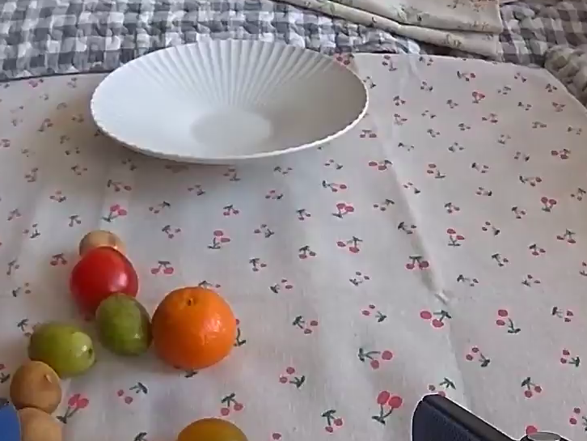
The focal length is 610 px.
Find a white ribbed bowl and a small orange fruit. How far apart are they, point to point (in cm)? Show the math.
White ribbed bowl: pixel (209, 100), depth ≈ 50.8 cm
Small orange fruit: pixel (192, 324), depth ≈ 28.8 cm
Offset in the image plane ≈ 16.6 cm
Depth offset = 50.8 - 28.8 = 22.0 cm
Total distance = √(offset in the image plane² + depth offset²) = √(16.6² + 22.0²) = 27.6 cm
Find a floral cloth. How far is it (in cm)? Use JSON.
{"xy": [475, 247], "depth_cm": 36.4}
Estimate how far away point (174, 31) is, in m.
0.578
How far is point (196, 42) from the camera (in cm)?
56.8
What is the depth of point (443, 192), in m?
0.412
